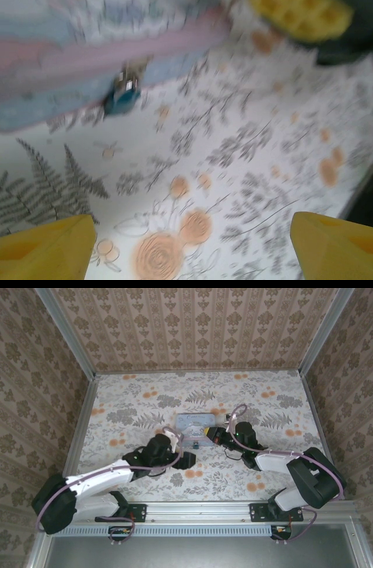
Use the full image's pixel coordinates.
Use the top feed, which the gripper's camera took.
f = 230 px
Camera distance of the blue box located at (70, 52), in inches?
4.2 in.
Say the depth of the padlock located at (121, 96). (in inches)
6.3 in.
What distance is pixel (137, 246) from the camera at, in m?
0.170 m.
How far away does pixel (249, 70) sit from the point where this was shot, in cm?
28.4 cm.
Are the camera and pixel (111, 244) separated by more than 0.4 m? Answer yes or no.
No.
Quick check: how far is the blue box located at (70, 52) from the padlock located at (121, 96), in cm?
5.6 cm.
